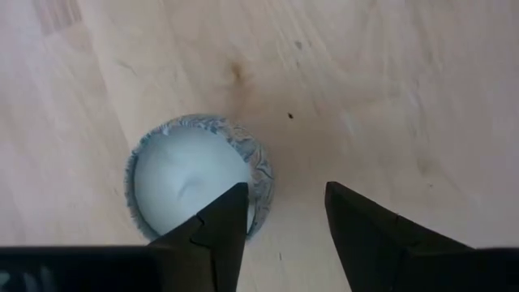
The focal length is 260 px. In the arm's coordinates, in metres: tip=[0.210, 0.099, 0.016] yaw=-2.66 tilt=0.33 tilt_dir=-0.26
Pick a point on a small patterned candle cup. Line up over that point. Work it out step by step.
Small patterned candle cup: pixel (199, 174)
Spot straight below the gripper: (291, 178)
Gap right in the picture ≈ -0.038 m
Gap up in the picture ≈ 0.005 m
Picture right, in the arm's axes = (cos(yaw), sin(yaw)) = (cos(-2.66), sin(-2.66)) = (-0.886, -0.463)
Picture up, in the arm's axes = (-sin(yaw), cos(yaw)) = (0.463, -0.886)
Move = gap right · picture right + gap up · picture up = -0.038 · (-0.886, -0.463) + 0.005 · (0.463, -0.886) = (0.036, 0.013) m
Target = tip + move = (0.210, 0.099) + (0.036, 0.013) = (0.246, 0.112) m
Length of the move = √(0.036² + 0.013²) = 0.038 m
Lined up before the move (within 0.02 m)? 0.038 ≥ 0.02, so no
